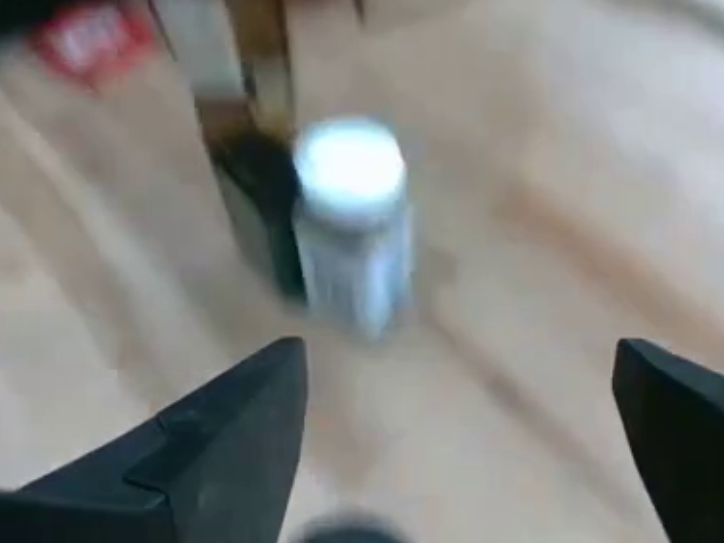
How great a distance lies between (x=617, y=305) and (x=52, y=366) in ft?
0.994

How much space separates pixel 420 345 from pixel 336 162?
0.118m

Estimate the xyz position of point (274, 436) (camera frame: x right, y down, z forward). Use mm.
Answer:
(-12, 23, 88)

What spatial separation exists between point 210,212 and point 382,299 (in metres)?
0.140

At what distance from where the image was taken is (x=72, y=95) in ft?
1.522

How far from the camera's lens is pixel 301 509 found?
284 millimetres

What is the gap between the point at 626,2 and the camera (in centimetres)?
50.9

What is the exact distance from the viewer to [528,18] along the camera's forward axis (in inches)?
19.73

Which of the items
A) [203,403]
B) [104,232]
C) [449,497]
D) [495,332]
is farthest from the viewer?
[104,232]

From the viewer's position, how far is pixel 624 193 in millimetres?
385

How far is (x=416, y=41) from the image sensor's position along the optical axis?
0.487 m

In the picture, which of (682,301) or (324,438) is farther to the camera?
(682,301)

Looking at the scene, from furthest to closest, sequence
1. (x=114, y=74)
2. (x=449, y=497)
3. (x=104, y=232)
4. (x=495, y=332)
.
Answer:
(x=114, y=74), (x=104, y=232), (x=495, y=332), (x=449, y=497)

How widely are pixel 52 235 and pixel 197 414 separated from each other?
0.354 metres

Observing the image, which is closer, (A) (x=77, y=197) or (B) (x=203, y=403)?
(B) (x=203, y=403)

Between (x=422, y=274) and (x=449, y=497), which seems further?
(x=422, y=274)

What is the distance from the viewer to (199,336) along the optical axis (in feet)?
1.116

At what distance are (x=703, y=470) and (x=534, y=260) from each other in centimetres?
28.8

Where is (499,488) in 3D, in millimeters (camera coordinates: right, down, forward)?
(64, 99, 284)

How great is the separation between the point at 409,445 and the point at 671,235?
205 millimetres

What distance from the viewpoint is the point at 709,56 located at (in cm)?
46.3

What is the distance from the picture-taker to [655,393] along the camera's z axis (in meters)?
0.089

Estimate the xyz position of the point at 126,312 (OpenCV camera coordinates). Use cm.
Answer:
(-12.9, 2.2, 35.2)
